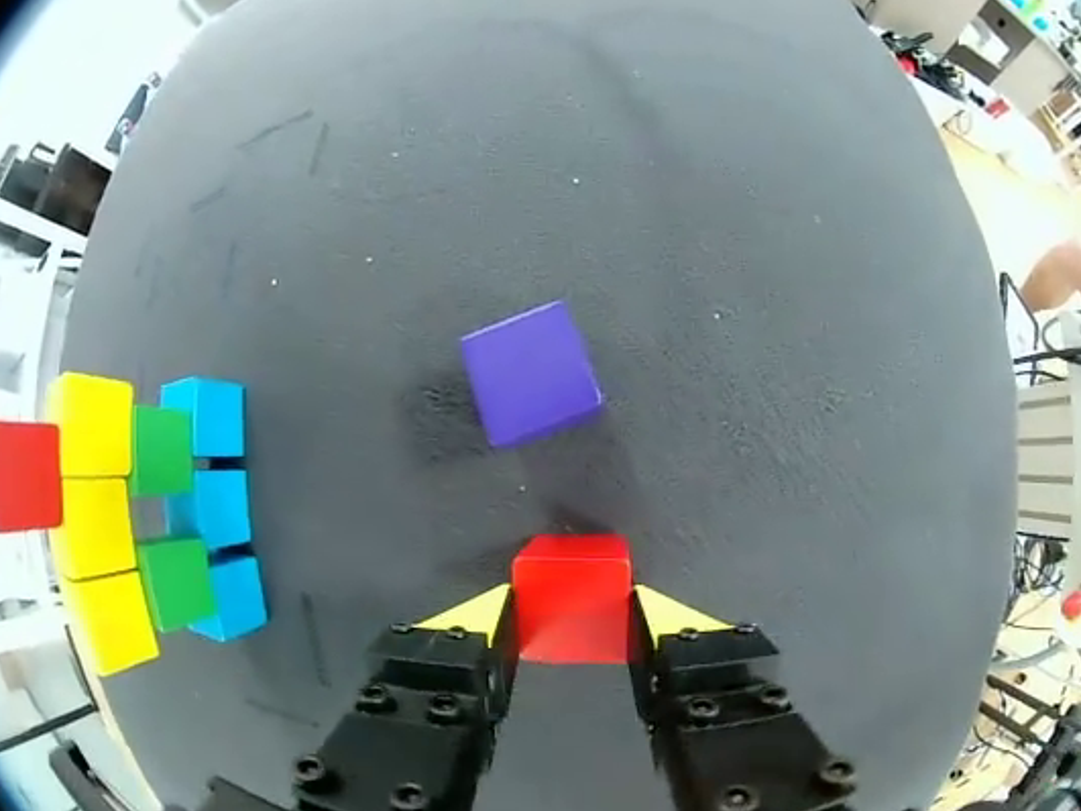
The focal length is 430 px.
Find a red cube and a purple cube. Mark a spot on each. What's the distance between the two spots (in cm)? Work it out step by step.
Red cube: pixel (573, 587), depth ~ 10.2 cm
Purple cube: pixel (534, 371), depth ~ 10.6 cm
Gap in the image plane ~ 5.5 cm
Depth gap = 10.6 - 10.2 = 0.4 cm
Total distance = sqrt(gap in the image plane**2 + depth gap**2) = sqrt(5.5**2 + 0.4**2) = 5.5 cm
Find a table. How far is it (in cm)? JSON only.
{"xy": [756, 237], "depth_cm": 13.5}
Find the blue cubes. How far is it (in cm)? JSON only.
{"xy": [218, 508], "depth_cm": 12.2}
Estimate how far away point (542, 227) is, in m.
0.14
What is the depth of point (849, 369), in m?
0.13
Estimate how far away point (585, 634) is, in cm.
10.2
